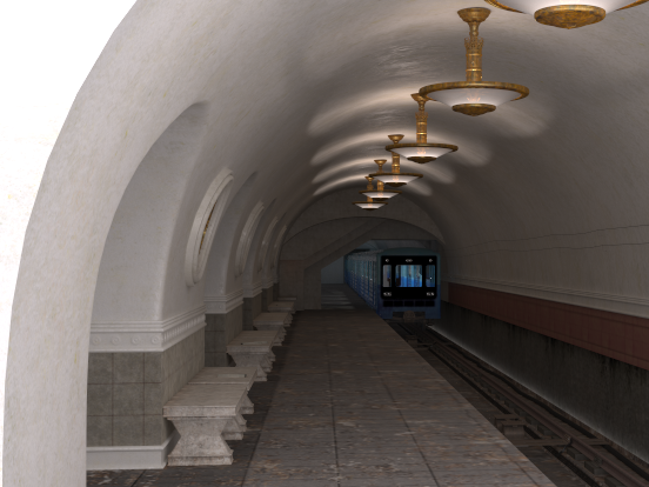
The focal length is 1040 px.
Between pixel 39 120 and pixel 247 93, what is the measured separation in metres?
2.18

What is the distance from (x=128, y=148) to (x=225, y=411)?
3.56 m

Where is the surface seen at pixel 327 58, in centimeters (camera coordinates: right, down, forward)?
(3, -174, 986)

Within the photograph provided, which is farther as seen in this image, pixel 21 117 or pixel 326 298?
pixel 326 298

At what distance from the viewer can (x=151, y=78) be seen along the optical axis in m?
5.64

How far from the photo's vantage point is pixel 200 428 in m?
9.02

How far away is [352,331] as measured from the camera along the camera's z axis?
2509cm

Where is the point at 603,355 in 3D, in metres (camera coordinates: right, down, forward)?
(4.30, 1.73, 15.72)

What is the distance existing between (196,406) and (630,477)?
566 cm

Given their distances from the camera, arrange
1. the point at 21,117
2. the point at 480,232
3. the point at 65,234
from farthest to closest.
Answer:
the point at 480,232 > the point at 21,117 > the point at 65,234

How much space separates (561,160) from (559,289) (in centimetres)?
405

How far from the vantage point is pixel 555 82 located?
458 inches

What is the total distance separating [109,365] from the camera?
889 cm

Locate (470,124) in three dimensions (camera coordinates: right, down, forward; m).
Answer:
(2.30, -1.88, 16.26)

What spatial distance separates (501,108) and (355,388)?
14.1ft

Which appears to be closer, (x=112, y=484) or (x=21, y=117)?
(x=21, y=117)

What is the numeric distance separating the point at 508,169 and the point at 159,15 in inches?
540

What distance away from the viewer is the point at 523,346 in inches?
868

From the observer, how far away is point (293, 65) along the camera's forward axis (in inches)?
361

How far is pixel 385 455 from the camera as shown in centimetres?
924

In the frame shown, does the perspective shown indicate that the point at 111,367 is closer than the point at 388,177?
Yes

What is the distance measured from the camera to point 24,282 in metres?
4.68

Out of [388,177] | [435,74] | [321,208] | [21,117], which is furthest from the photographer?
[321,208]
